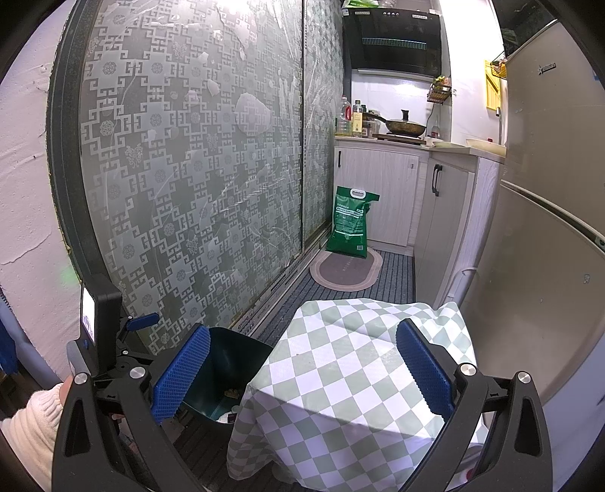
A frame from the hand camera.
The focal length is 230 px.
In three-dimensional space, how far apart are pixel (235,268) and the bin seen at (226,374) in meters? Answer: 0.330m
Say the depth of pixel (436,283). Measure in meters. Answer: 0.639m
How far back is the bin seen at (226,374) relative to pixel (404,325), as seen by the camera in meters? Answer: 0.498m
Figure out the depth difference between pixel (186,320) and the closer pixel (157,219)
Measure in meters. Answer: 0.128m
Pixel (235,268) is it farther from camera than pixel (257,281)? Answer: no
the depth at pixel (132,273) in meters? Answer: 0.368m
